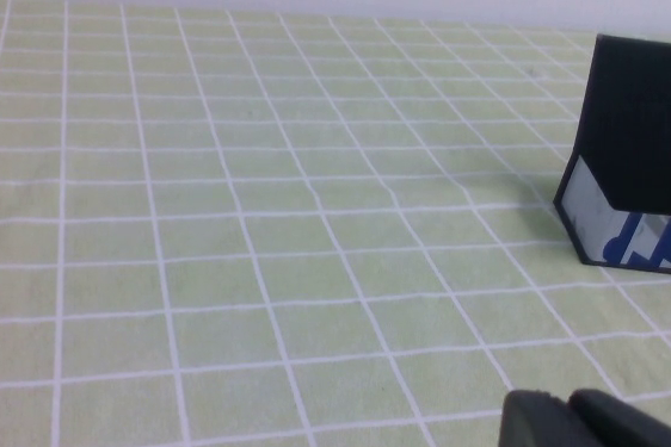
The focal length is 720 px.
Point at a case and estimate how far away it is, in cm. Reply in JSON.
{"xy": [622, 177], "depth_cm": 42.2}
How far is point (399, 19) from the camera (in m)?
0.754
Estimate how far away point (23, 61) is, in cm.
56.7
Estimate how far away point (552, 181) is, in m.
0.493
